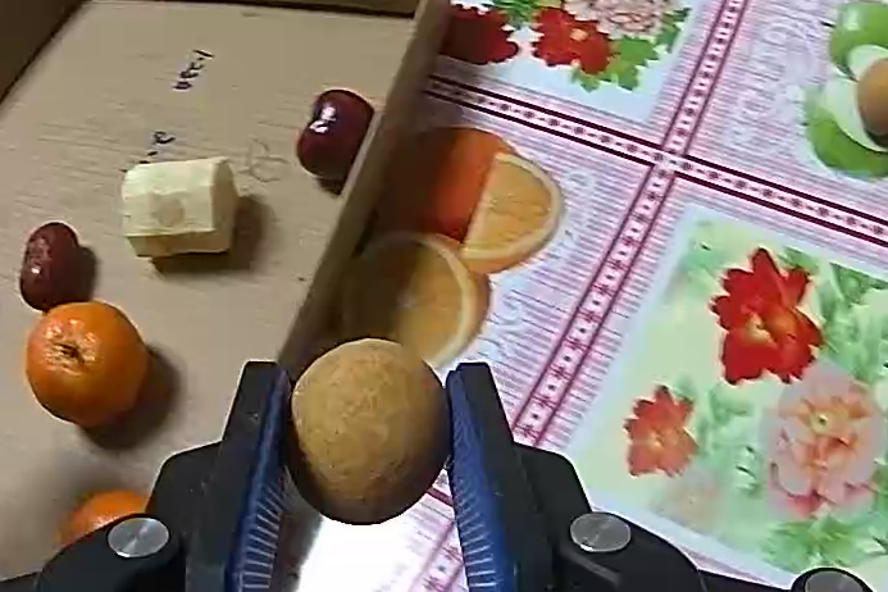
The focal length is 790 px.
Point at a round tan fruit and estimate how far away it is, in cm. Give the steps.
Position in the image: (364, 402)
Edges: (368, 338), (368, 523)
Size in the image = 523 - 338 = 185 px
True size ≈ 2.7 cm
Depth = focal length × true size / size in the image = 790 × 2.7 / 185 = 11.5 cm
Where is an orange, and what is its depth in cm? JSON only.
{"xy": [86, 356], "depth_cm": 20.1}
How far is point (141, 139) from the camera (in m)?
0.29
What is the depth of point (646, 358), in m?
0.20
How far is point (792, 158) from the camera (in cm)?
22.4
